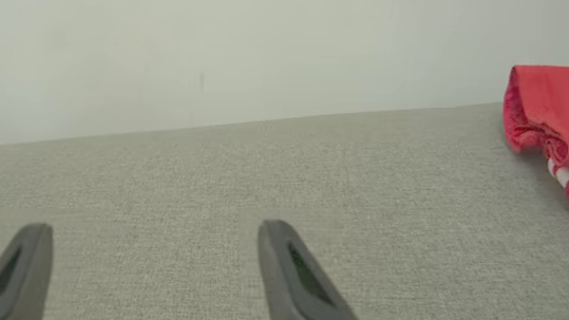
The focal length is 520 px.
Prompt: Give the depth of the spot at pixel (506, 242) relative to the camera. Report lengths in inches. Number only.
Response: 11.3

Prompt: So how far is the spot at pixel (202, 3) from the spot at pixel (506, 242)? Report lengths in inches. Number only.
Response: 16.8

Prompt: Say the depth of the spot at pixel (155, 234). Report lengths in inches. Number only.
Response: 11.7

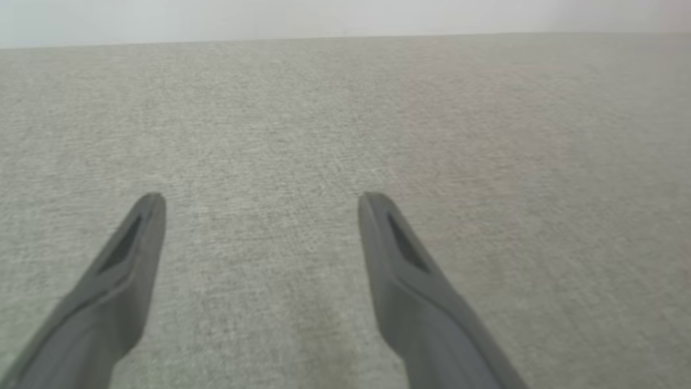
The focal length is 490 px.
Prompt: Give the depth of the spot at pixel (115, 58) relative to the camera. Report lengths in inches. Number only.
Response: 9.9

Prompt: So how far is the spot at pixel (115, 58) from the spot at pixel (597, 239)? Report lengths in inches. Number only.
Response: 9.6

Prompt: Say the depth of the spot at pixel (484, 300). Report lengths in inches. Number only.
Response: 5.7

